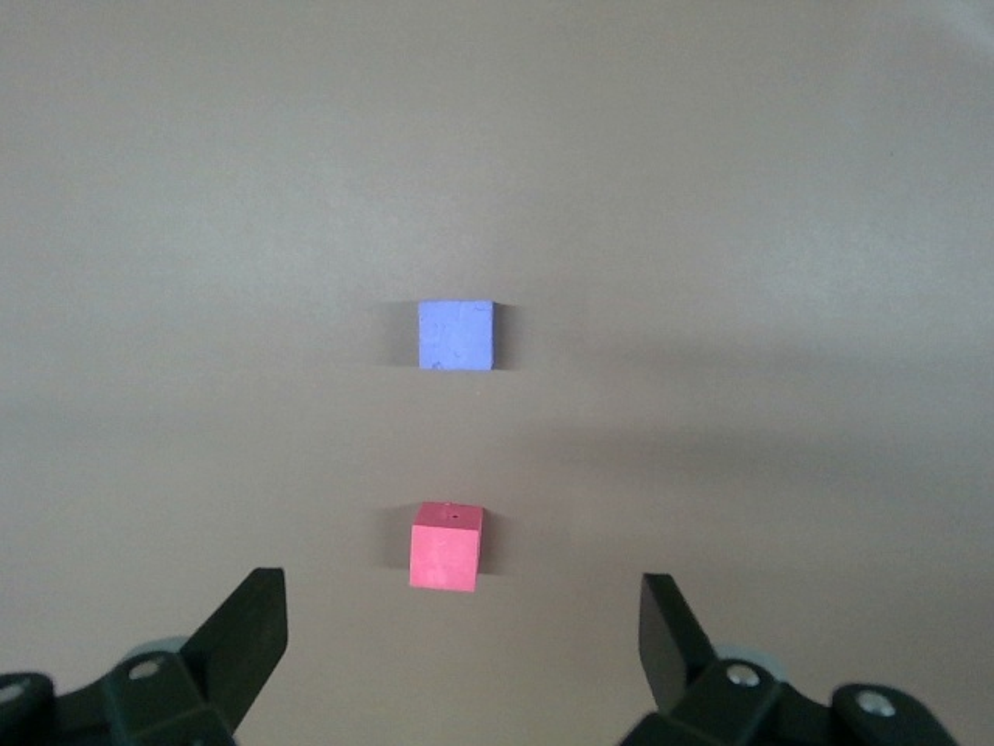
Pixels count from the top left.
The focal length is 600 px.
Prompt: Moving forward 20 centimetres along where it's aimed, does the hand stay short of the purple-blue cube at (454, 327)?
Response: Yes

Prompt: Is the gripper pointing at the purple-blue cube at (454, 327) tightly enough, meaning within 5 centimetres?
Response: No

Prompt: Q: lateral offset of the pinkish-red cube at (446, 529) from the end effector's fingertips.
Response: 4.0 centimetres left

Prompt: Give the along-axis distance from the fingertip plane to the pinkish-red cube at (446, 529).
Response: 36.5 centimetres

